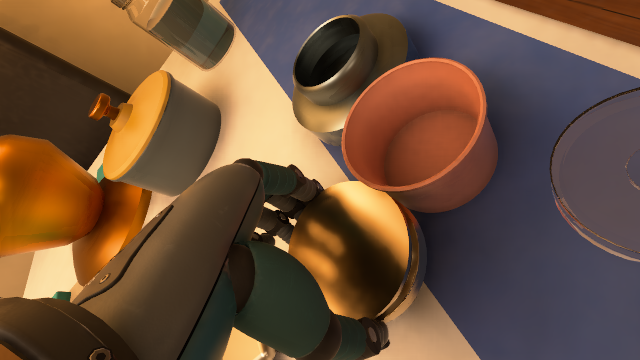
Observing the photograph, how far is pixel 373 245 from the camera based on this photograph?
163 millimetres

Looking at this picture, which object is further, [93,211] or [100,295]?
[93,211]

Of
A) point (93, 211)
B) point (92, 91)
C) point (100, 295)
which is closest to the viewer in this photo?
point (100, 295)

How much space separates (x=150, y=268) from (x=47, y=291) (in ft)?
2.775

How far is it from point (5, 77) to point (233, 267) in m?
0.981

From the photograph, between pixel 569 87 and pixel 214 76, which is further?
pixel 214 76

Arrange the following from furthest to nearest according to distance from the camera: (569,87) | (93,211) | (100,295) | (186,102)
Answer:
(93,211), (186,102), (569,87), (100,295)

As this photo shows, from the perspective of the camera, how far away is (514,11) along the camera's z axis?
0.707 ft

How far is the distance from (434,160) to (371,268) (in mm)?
95

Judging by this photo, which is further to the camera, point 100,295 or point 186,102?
point 186,102

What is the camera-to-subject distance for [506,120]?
0.629 ft

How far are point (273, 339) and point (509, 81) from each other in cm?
21.1

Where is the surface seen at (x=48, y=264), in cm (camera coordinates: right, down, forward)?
(-67.3, 21.0, 73.7)

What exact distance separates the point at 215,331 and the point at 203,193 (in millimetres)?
49

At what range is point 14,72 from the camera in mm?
704

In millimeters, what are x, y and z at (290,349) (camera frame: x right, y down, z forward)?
(-10, 60, 105)

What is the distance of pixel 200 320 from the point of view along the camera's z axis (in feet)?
0.241

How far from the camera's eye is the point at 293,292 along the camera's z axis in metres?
0.099

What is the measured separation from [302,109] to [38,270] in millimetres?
928

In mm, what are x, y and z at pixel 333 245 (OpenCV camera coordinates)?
(8, 39, 179)

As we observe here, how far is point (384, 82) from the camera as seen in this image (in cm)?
19.8

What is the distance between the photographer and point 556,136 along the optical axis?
172 millimetres

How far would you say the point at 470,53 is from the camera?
0.737ft
